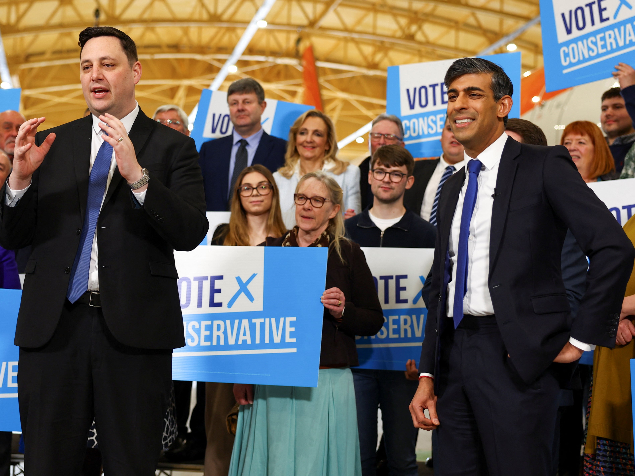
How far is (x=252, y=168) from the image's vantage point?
131 inches

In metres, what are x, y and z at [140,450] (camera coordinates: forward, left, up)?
(1.73, 0.47, -0.57)

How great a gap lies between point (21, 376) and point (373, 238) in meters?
2.00

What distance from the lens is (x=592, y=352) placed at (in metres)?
2.91

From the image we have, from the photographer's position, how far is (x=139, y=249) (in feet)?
5.80

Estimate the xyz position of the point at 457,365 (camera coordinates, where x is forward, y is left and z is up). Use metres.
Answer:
(1.88, -0.41, -0.37)

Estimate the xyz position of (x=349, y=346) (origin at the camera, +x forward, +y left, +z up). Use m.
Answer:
(2.77, -0.14, -0.46)

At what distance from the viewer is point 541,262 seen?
179cm

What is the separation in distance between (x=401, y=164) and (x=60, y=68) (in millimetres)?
14159

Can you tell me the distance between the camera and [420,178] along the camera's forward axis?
4.20 meters

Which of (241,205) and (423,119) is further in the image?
(423,119)

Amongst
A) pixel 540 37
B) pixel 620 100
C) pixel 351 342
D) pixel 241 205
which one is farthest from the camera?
pixel 540 37

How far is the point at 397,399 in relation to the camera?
9.96ft

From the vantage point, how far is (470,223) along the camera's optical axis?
1932 mm

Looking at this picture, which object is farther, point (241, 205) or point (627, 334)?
point (241, 205)

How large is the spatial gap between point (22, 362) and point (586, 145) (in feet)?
9.99

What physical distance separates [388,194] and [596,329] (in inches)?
70.6

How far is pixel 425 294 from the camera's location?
241 cm

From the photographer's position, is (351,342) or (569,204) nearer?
(569,204)

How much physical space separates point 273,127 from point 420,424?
3449 mm

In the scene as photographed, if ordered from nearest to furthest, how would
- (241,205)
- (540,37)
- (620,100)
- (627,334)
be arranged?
(627,334), (241,205), (620,100), (540,37)

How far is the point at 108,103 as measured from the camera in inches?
70.1

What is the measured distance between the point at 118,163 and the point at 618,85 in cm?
608
